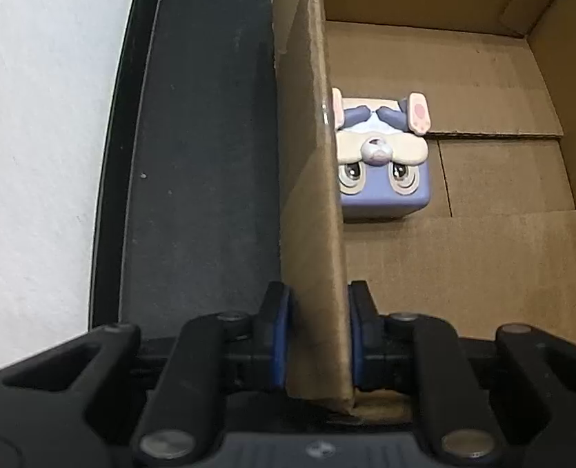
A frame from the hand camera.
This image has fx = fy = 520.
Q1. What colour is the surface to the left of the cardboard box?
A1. Black or dark grey

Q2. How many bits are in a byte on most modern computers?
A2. Eight bits

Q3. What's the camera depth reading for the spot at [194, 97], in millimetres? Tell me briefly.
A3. Looks like 235 mm.

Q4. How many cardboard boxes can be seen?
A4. One

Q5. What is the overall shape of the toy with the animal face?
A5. It is roughly a cube with rounded edges.

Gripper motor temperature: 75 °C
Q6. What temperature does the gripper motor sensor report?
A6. 75 °C

